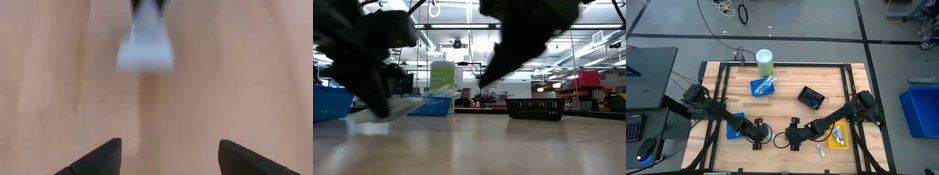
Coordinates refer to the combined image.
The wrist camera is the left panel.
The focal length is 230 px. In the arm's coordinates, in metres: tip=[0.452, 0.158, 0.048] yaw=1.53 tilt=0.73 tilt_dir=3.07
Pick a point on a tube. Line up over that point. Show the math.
Tube: at (145, 46)
Spot straight below the gripper: (165, 163)
Offset right in the picture ≈ -0.015 m
Offset up in the picture ≈ 0.072 m
Picture right, in the arm's axes = (cos(yaw), sin(yaw)) = (cos(1.53), sin(1.53)) = (0.041, 0.999)
Picture up, in the arm's axes = (-sin(yaw), cos(yaw)) = (-0.999, 0.041)
Move = offset right * picture right + offset up * picture up = -0.015 * (0.041, 0.999) + 0.072 * (-0.999, 0.041) = (-0.073, -0.012) m
Goal = tip + move = (0.452, 0.158) + (-0.073, -0.012) = (0.379, 0.146) m
Distance to move = sqrt((-0.073)^2 + (-0.012)^2) = 0.074 m
Already lined up (within 0.02 m)? 0.074 >= 0.02, so no
